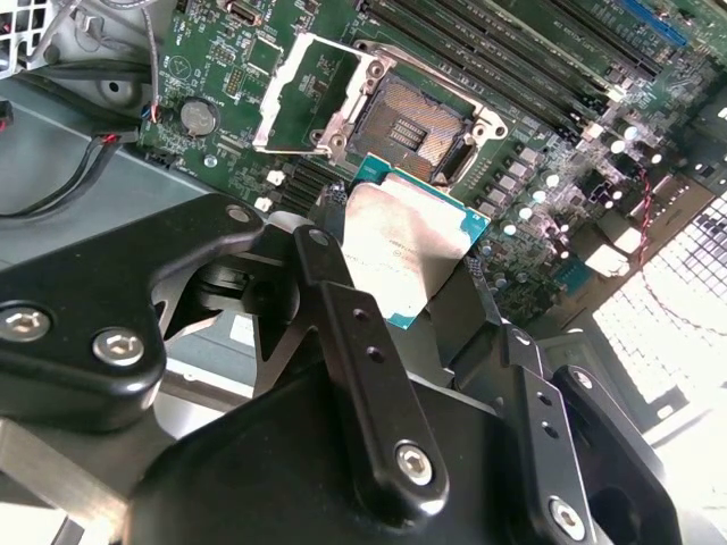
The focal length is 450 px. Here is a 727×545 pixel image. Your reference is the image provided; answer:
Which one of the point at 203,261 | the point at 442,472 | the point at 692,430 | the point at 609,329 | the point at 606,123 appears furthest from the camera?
the point at 609,329

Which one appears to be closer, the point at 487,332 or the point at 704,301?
the point at 487,332

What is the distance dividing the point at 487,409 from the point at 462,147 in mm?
208

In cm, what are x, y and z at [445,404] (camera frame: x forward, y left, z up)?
(8.9, -1.7, -2.7)

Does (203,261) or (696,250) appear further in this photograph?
(696,250)

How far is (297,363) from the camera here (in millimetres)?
95

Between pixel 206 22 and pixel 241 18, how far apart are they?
0.081 ft

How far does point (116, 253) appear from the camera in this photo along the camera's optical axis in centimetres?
7.8

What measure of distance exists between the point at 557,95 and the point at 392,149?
0.10 metres

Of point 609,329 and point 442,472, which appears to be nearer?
point 442,472

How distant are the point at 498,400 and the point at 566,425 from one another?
15 millimetres

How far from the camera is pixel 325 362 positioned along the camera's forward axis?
0.08 meters

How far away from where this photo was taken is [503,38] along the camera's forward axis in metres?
0.24

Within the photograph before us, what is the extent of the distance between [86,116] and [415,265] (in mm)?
244

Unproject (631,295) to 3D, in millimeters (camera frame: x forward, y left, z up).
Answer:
(279, -168, -17)

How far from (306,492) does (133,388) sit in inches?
1.07

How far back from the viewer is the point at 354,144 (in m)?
0.27

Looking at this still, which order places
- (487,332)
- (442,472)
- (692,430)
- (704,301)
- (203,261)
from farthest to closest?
(704,301) → (692,430) → (487,332) → (203,261) → (442,472)

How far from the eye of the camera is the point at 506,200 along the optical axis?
11.56 inches

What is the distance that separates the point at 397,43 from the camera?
24.2 centimetres

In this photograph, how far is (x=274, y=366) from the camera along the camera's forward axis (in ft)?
0.34

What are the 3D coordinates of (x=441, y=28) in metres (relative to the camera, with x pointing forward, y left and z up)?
(0.236, -0.042, 0.127)

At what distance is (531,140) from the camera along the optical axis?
0.890 feet
